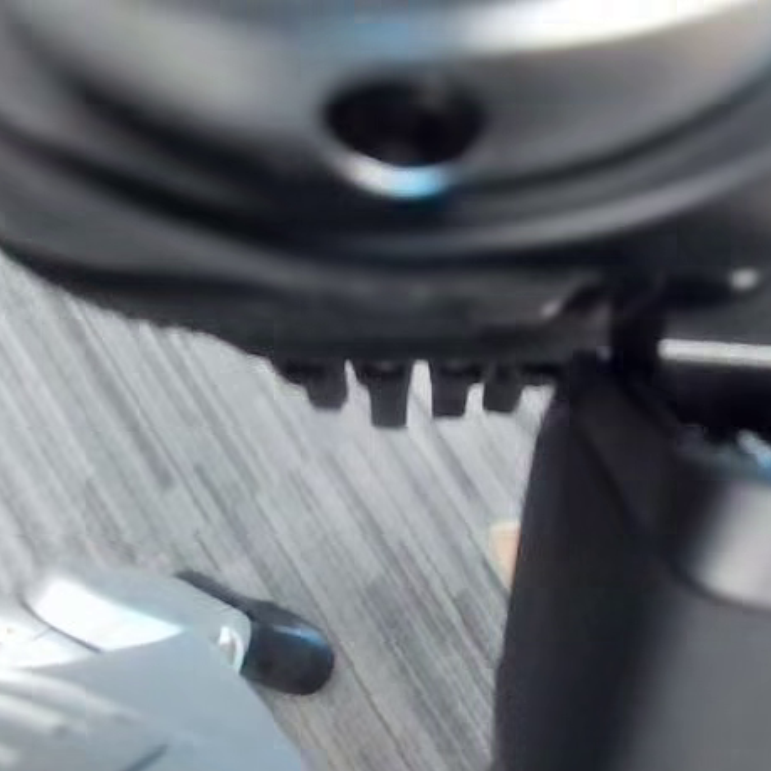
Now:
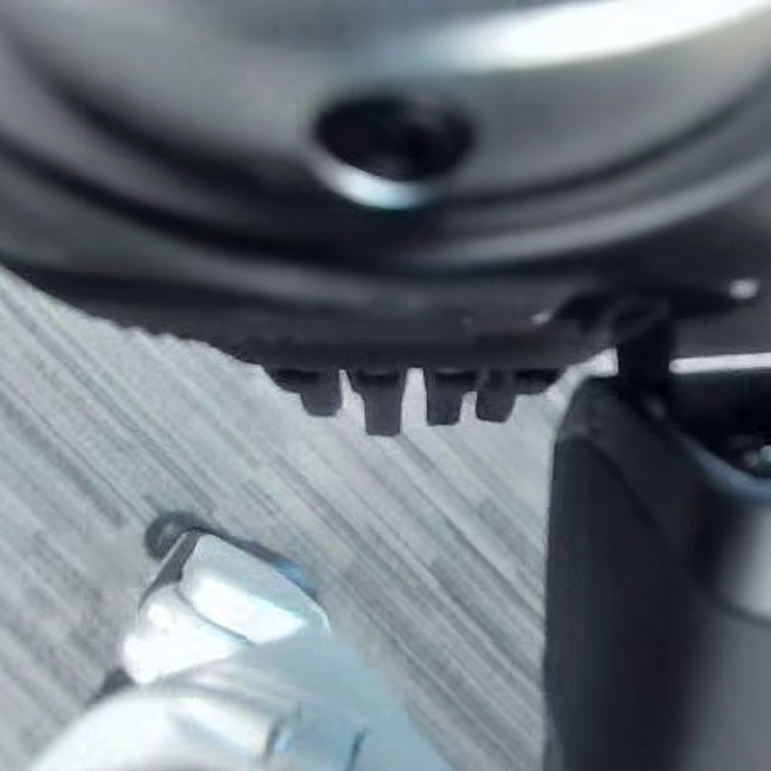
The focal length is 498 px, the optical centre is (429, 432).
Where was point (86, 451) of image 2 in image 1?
[148, 408]
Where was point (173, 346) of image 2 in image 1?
hidden
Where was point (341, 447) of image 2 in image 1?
[391, 457]
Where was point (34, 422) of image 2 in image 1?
[105, 371]
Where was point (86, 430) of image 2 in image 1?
[152, 389]
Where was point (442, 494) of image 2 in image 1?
[482, 526]
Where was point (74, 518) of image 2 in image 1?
[122, 472]
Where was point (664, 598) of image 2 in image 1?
on the gripper
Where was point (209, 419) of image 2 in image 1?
[269, 401]
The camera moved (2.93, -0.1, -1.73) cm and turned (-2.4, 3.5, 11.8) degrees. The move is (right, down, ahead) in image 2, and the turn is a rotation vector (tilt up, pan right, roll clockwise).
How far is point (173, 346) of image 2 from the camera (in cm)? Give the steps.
Same point in image 1: hidden, so can't triangulate
Depth by eye ≈ 55.2 cm
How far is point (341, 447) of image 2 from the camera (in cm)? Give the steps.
Same point in image 1: (391, 457)
Lens distortion: small
Without the rotation = (391, 457) rotated by (2.4, -3.5, -11.8) degrees = (364, 447)
Disparity in x = 364 - 341 = 23 px
Pixels from centre = 364 - 429 = -65 px
Depth = (focal length * move right - pixels from centre * move ahead) / disparity = (498 * 2.93 - (-65) * (-1.73)) / 23 = (1459.14 - 112.45) / 23 = 1346.69 / 23 = 58.6 cm
